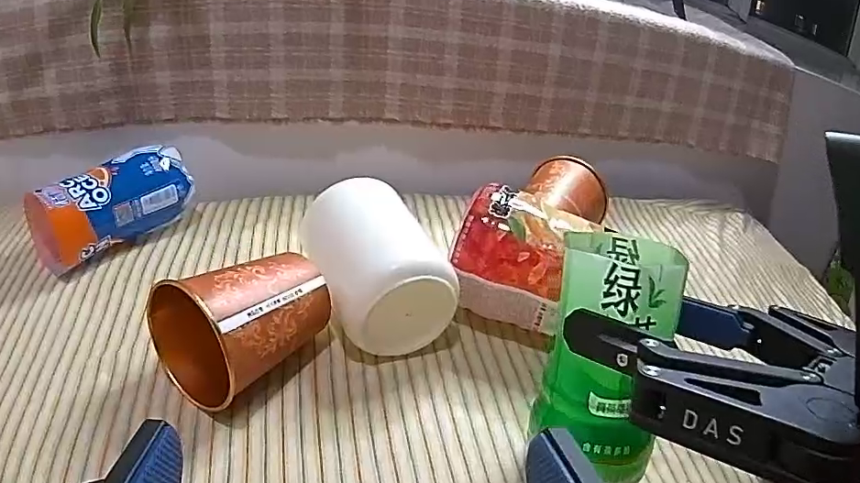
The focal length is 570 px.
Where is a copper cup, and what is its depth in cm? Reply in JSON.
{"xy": [237, 329], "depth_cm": 26.3}
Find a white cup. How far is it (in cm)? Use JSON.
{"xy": [380, 265], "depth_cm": 29.7}
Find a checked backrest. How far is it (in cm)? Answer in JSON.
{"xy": [347, 63], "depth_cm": 44.0}
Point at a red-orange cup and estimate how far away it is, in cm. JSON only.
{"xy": [571, 186], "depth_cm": 40.4}
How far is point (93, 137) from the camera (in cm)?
44.5
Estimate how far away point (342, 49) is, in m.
0.431
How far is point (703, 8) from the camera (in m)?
1.139
